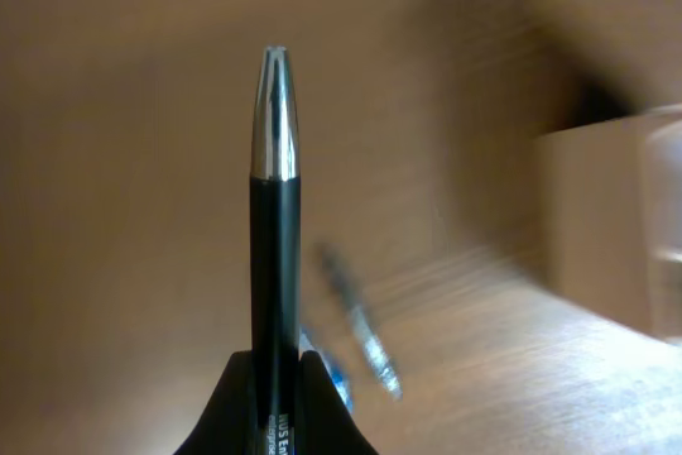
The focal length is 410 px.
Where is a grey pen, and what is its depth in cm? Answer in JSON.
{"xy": [334, 264], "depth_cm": 34.1}
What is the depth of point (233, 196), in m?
0.341
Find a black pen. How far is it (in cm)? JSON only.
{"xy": [274, 277], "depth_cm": 8.1}
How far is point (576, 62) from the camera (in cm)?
32.0
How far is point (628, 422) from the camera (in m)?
0.341
